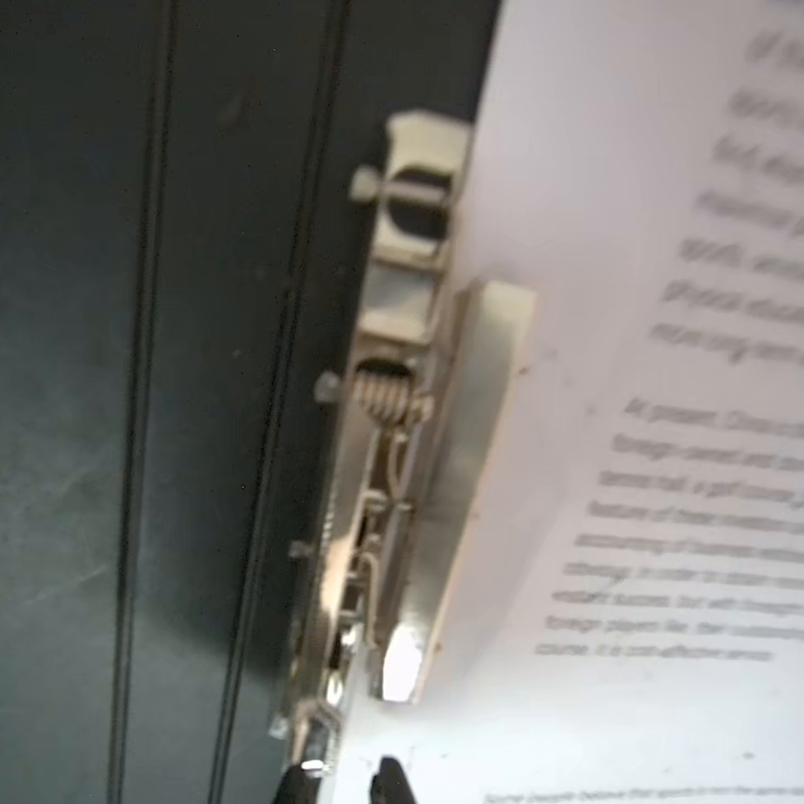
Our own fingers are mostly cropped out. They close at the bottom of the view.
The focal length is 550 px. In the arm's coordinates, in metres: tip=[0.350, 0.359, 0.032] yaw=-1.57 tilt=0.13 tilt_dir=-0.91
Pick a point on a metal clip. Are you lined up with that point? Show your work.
Metal clip: pixel (430, 364)
Going straight down, the gripper lands at: (327, 761)
Gap right in the picture ≈ 0.015 m
Gap up in the picture ≈ 0.067 m
Picture right, in the arm's axes = (cos(yaw), sin(yaw)) = (cos(-1.57), sin(-1.57)) = (0.001, -1.000)
Picture up, in the arm's axes = (-sin(yaw), cos(yaw)) = (1.000, 0.001)
Move = gap right · picture right + gap up · picture up = 0.015 · (0.001, -1.000) + 0.067 · (1.000, 0.001) = (0.067, -0.015) m
Target = tip + move = (0.350, 0.359) + (0.067, -0.015) = (0.417, 0.344) m
Length of the move = √(0.067² + (-0.015)²) = 0.069 m
Lined up (within 0.02 m)? 0.069 ≥ 0.02, so no
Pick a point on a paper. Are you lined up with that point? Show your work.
Paper: pixel (775, 721)
Going straight down, the gripper lands at: (327, 761)
Gap right in the picture ≈ 0.099 m
Gap up in the picture ≈ -0.008 m (measured in the arm's xy plane; from this camera angle, the point appears above the landing spot)
Picture right, in the arm's axes = (cos(yaw), sin(yaw)) = (cos(-1.57), sin(-1.57)) = (0.001, -1.000)
Picture up, in the arm's axes = (-sin(yaw), cos(yaw)) = (1.000, 0.001)
Move = gap right · picture right + gap up · picture up = 0.099 · (0.001, -1.000) + (-0.008) · (1.000, 0.001) = (-0.008, -0.099) m
Target = tip + move = (0.350, 0.359) + (-0.008, -0.099) = (0.342, 0.260) m
Length of the move = √((-0.008)² + (-0.099)²) = 0.099 m
Lined up (within 0.02 m)? 0.099 ≥ 0.02, so no
